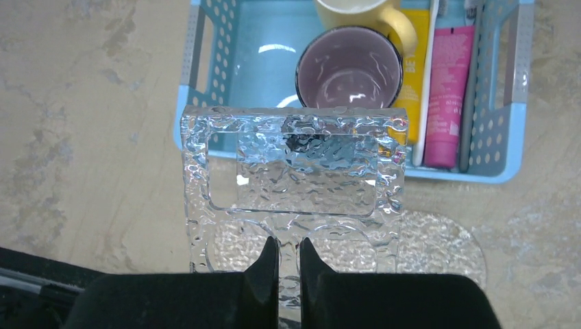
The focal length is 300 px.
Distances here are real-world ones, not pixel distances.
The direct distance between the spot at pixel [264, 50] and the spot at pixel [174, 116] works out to 14.1 centimetres.
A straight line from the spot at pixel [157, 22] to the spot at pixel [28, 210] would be 31.9 centimetres long.
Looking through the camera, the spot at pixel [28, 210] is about 41.4 centimetres away.
